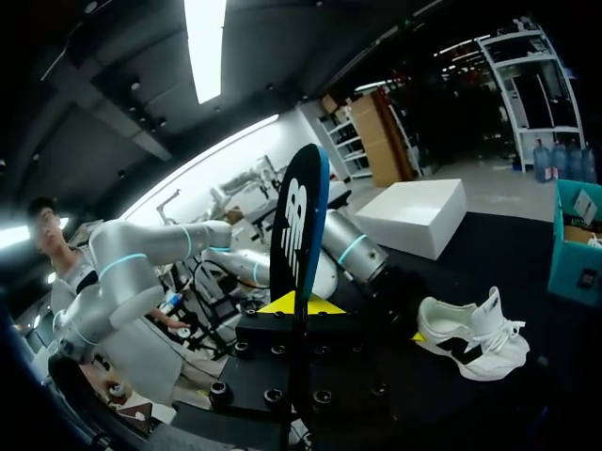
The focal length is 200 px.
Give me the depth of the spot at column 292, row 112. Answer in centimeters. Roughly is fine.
470 centimeters.

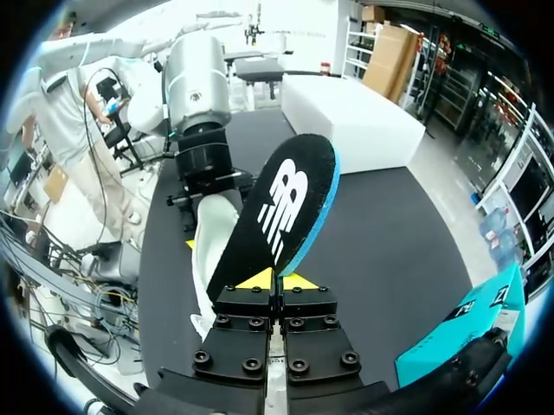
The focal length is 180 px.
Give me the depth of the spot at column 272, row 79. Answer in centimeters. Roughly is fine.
121 centimeters.

